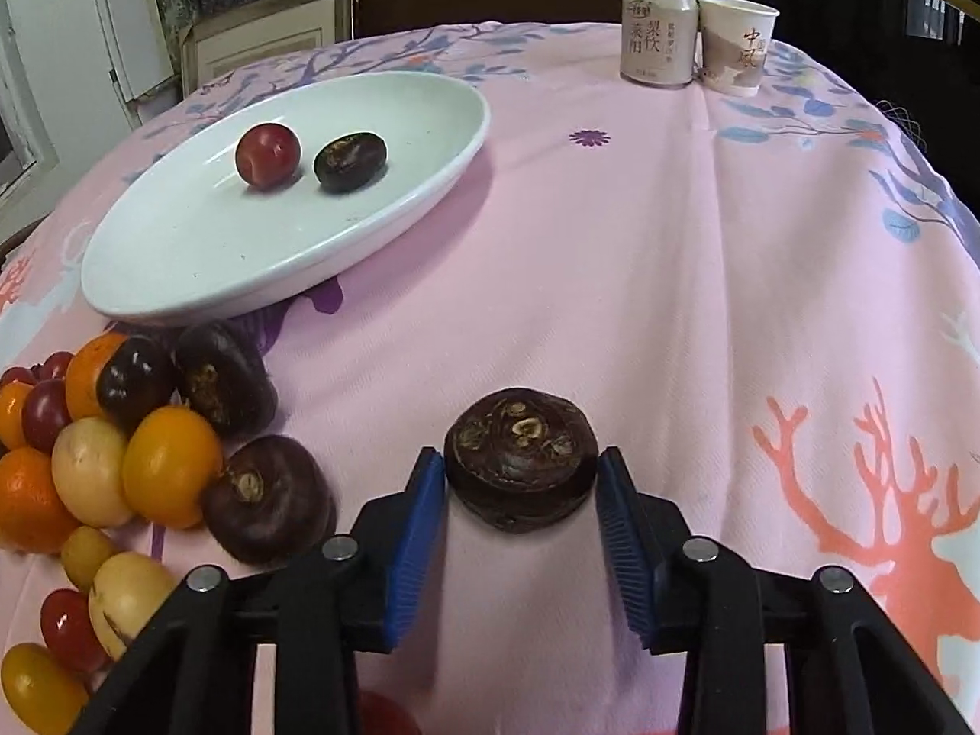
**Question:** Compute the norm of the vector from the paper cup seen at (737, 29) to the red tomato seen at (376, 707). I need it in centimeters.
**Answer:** 45 cm or so.

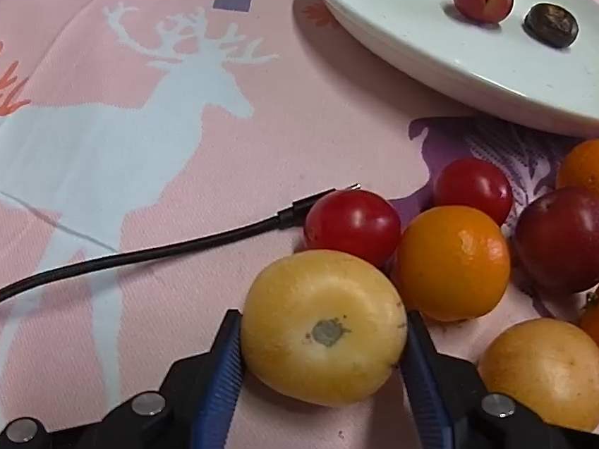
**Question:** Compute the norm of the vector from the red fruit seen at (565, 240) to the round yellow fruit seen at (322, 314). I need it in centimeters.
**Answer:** 9 cm or so.

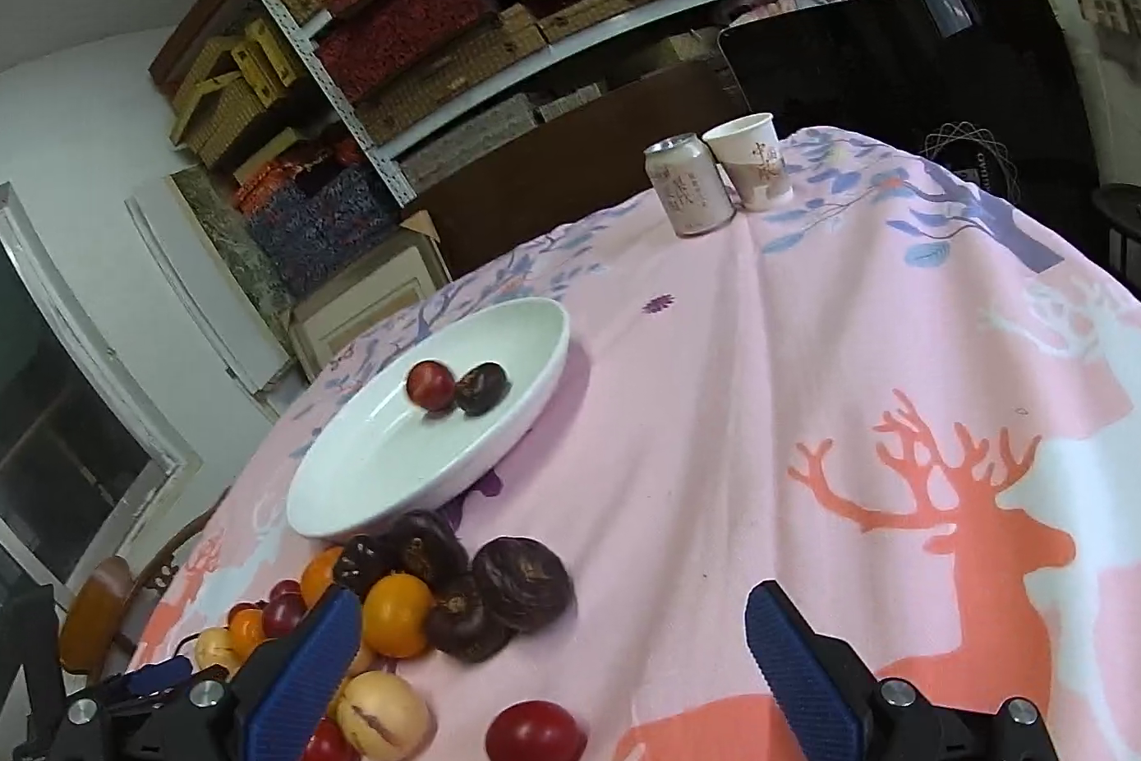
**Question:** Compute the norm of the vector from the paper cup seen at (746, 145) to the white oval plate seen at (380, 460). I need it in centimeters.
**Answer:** 41 cm or so.

